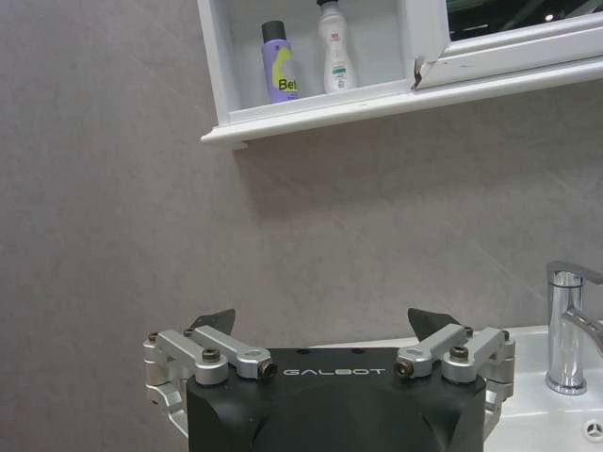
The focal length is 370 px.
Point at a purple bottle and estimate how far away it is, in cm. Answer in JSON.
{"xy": [281, 82], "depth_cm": 53.4}
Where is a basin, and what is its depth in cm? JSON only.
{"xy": [543, 419], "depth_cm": 50.5}
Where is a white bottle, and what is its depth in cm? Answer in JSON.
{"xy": [340, 74], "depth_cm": 53.9}
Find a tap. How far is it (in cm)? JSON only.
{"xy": [566, 277], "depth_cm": 50.0}
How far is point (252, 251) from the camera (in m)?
0.656
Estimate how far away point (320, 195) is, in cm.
62.4
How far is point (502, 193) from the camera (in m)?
0.584
